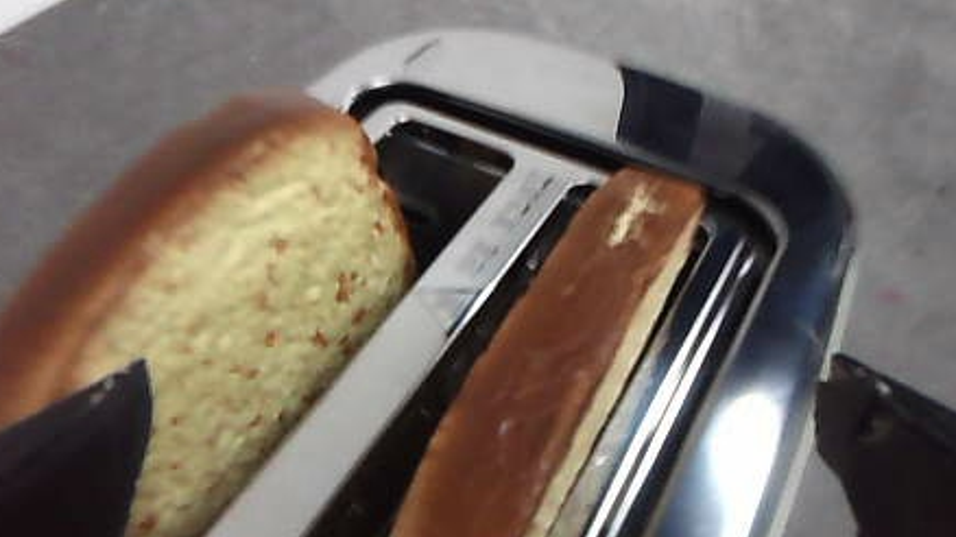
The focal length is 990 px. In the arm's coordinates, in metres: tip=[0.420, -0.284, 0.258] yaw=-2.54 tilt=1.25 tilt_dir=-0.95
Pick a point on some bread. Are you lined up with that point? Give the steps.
Bread: pixel (243, 256)
Going straight down, the gripper lands at: (495, 492)
Gap right in the image: about -0.050 m
Gap up in the image: about 0.061 m
Image right, in the arm's axes = (cos(yaw), sin(yaw)) = (cos(-2.54), sin(-2.54)) = (-0.824, -0.566)
Image up, in the arm's axes = (-sin(yaw), cos(yaw)) = (0.566, -0.824)
Move = gap right * image right + gap up * image up = -0.050 * (-0.824, -0.566) + 0.061 * (0.566, -0.824) = (0.076, -0.022) m
Goal = tip + move = (0.420, -0.284) + (0.076, -0.022) = (0.496, -0.306) m
Distance to move = sqrt(0.076^2 + (-0.022)^2) = 0.079 m
Lined up (within 0.02 m)? 0.079 >= 0.02, so no
